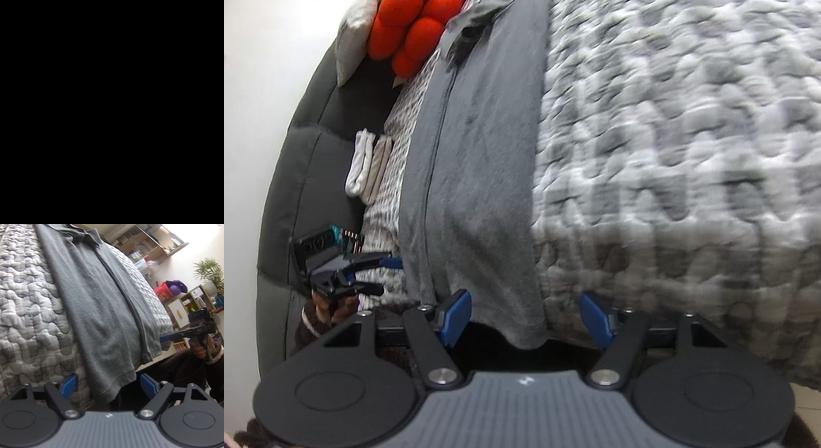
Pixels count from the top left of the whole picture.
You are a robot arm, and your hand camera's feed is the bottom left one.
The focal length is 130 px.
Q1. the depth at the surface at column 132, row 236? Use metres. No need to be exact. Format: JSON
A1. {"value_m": 1.94}

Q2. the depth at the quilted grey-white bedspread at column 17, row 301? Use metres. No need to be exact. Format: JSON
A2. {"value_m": 0.11}

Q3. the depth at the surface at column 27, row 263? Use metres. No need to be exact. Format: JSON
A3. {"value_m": 0.14}

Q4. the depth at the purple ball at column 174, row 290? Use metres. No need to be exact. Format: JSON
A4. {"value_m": 1.66}

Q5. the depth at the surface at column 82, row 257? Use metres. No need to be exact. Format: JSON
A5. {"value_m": 0.25}

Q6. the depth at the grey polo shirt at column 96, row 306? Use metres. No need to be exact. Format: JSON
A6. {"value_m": 0.20}

